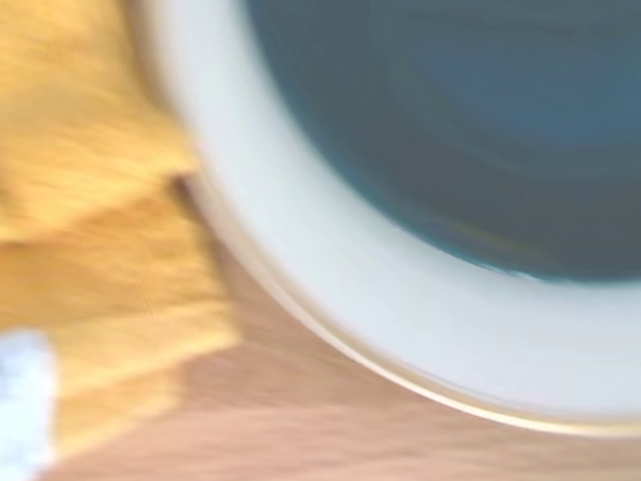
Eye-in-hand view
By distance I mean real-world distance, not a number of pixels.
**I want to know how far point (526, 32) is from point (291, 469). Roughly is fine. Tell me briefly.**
Roughly 16 cm in a straight line.

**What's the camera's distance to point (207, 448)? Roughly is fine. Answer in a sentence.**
The camera is 26 cm from point (207, 448).

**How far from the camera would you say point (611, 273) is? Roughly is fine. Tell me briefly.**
26 cm.

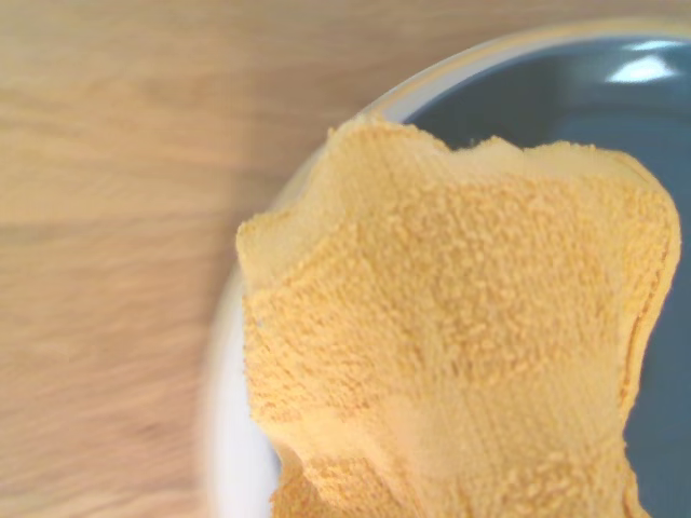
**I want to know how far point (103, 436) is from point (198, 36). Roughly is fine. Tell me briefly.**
Roughly 15 cm in a straight line.

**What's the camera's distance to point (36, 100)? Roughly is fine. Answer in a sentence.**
The camera is 24 cm from point (36, 100).

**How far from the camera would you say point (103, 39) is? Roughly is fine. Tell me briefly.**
24 cm.

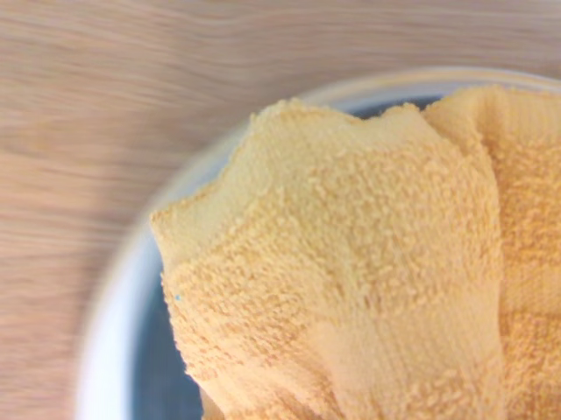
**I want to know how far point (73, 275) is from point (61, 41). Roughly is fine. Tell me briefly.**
Roughly 9 cm in a straight line.

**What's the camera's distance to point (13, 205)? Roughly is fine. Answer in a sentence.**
The camera is 20 cm from point (13, 205).

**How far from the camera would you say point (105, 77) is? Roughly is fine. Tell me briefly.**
19 cm.

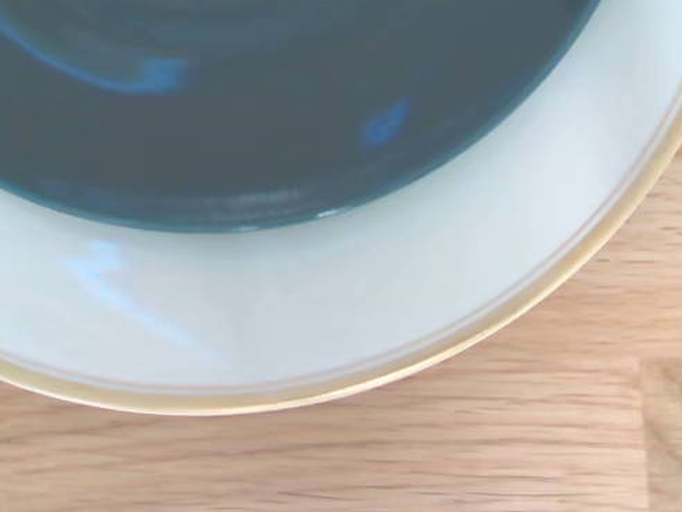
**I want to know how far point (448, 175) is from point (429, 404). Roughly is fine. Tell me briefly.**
Roughly 6 cm in a straight line.

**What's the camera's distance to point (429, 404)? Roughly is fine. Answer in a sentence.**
The camera is 21 cm from point (429, 404).

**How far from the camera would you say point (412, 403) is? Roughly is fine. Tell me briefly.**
21 cm.

